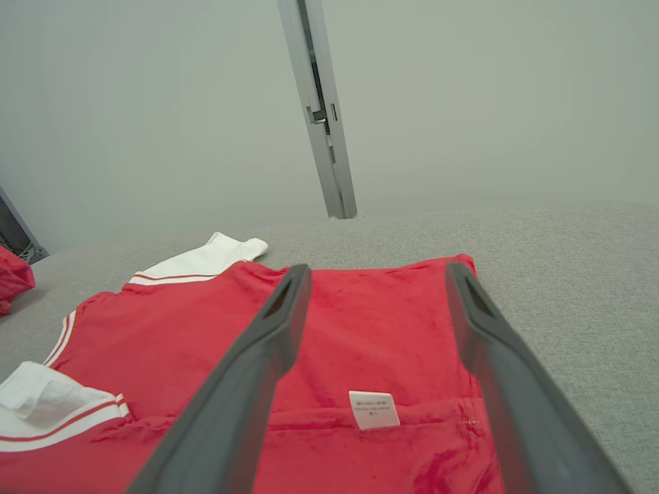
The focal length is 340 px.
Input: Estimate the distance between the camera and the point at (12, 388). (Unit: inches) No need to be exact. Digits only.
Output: 12
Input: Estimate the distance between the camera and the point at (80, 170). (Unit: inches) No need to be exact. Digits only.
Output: 38
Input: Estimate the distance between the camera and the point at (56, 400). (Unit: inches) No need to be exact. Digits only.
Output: 11
